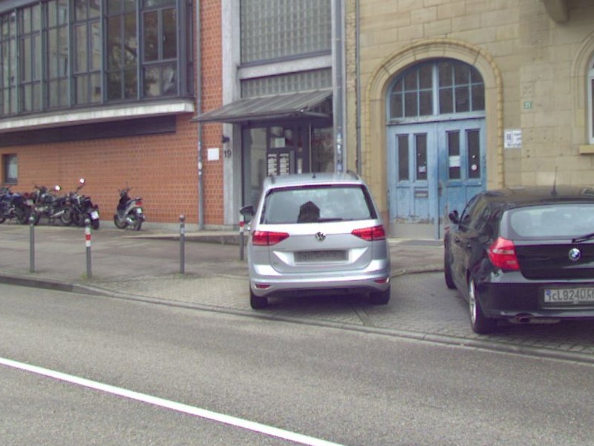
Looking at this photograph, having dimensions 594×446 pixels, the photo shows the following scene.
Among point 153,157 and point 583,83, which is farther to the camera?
point 153,157

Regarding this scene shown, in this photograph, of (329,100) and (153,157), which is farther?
(153,157)

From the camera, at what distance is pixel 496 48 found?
14.0 meters

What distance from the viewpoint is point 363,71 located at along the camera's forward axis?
51.9ft

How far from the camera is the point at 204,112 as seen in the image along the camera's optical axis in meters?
18.8

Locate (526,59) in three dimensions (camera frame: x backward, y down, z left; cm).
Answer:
(-1334, -286, -412)

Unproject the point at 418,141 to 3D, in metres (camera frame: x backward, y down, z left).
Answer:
(-15.53, -1.67, -2.55)

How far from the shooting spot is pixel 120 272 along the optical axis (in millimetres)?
12450

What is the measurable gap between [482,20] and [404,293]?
261 inches

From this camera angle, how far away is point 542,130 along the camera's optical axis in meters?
13.3

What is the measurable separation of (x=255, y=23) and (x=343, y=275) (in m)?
11.2

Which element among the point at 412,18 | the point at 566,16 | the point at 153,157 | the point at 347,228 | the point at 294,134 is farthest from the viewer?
the point at 153,157

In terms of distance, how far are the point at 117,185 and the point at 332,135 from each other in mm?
6594

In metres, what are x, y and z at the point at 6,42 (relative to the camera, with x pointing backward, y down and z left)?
(-22.59, -5.58, 9.27)

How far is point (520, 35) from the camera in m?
13.4

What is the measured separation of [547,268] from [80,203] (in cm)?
1571

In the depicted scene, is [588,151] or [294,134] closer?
[588,151]

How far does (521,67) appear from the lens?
13619mm

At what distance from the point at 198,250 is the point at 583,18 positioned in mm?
8436

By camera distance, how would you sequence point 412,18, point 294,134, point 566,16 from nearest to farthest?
point 566,16 → point 412,18 → point 294,134

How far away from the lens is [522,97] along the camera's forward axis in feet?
45.2

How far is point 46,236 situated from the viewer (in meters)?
19.5

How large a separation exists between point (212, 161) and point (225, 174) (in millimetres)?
621
